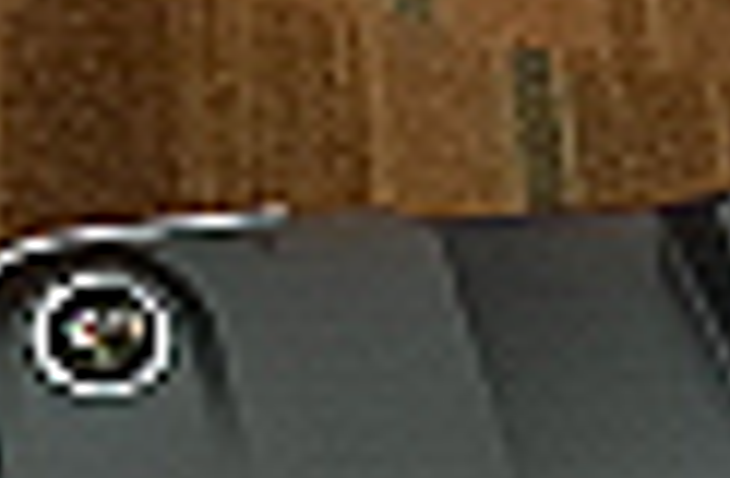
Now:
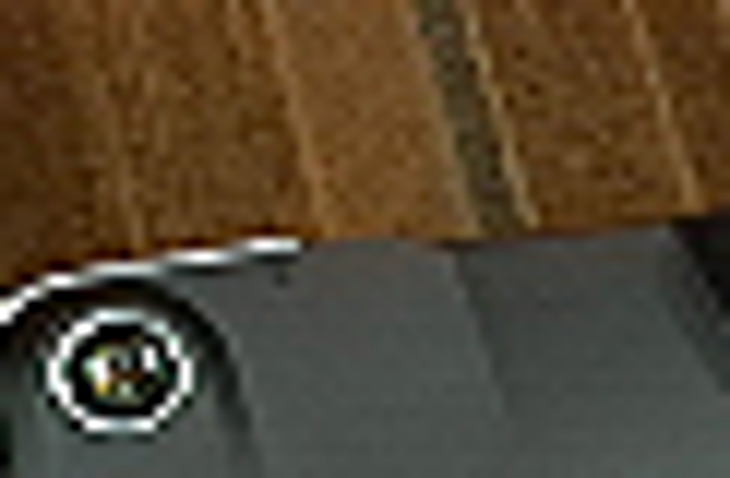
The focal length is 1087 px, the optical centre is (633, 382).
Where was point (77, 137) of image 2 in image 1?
[169, 134]
